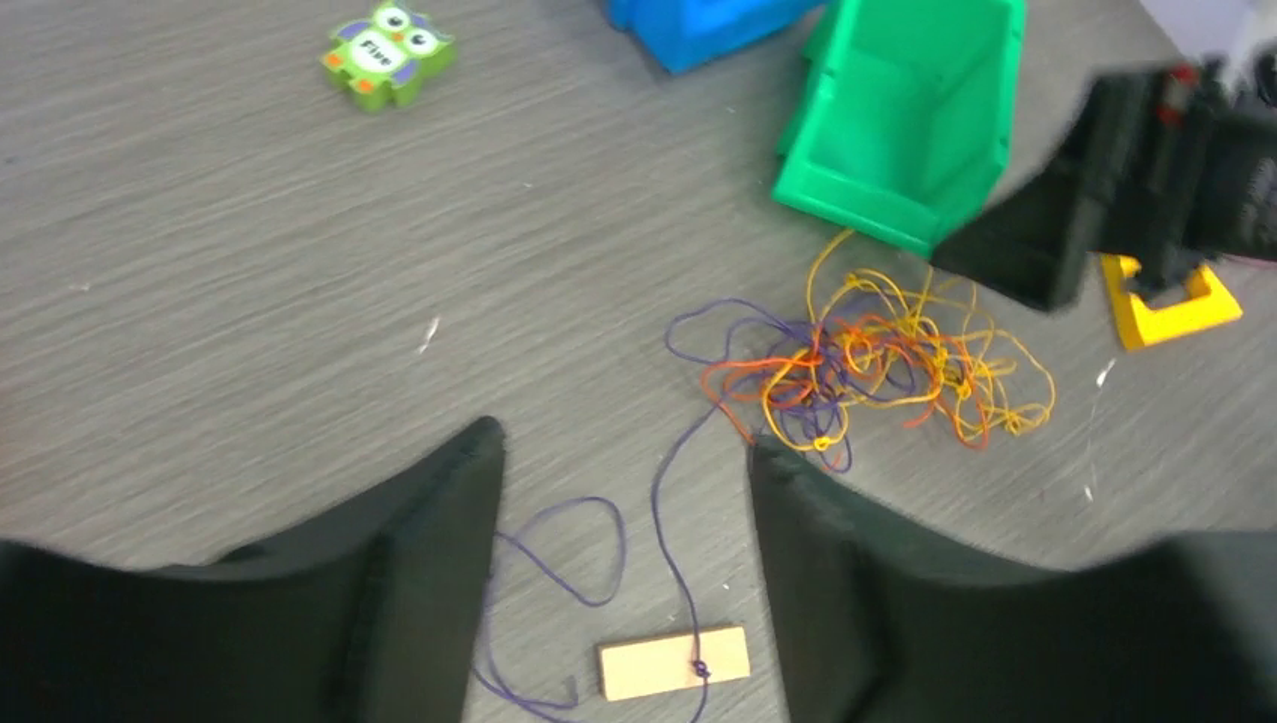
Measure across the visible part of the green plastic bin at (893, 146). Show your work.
True span ≈ 12.8 cm
Edges: (800, 107), (1009, 133)
Span in pixels = √((1009 - 800)² + (133 - 107)²) = 211 px
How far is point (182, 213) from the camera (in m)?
0.359
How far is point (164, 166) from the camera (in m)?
0.365
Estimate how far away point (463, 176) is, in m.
0.398
